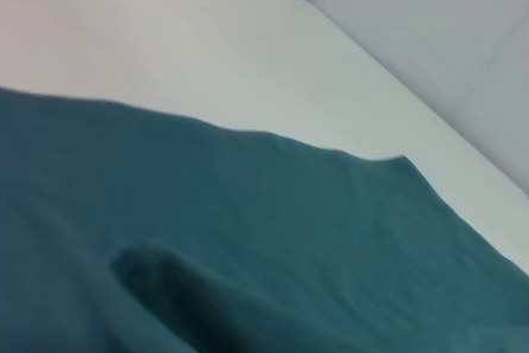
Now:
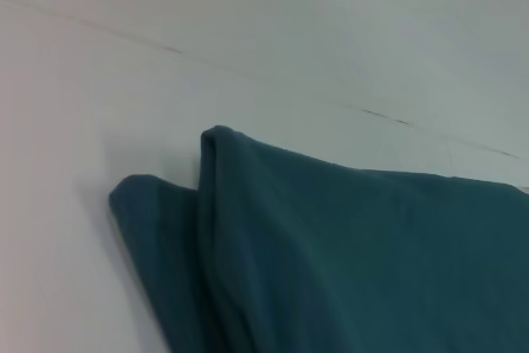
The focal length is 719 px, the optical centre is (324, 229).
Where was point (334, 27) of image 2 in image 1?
[126, 56]
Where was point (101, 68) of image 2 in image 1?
out of view
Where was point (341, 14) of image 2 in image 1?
[134, 45]
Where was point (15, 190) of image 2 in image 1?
out of view
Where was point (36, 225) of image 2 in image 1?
out of view
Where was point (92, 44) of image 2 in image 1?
out of view
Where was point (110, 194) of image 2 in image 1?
out of view
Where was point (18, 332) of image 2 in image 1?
out of view
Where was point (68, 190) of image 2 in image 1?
out of view
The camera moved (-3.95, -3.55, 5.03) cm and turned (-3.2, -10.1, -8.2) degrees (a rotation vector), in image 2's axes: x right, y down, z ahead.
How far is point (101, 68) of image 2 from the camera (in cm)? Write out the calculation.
In image 1: out of view, so can't triangulate
Depth ≈ 34.3 cm
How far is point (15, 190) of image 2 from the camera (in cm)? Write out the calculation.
In image 1: out of view, so can't triangulate
Depth ≈ 26.1 cm
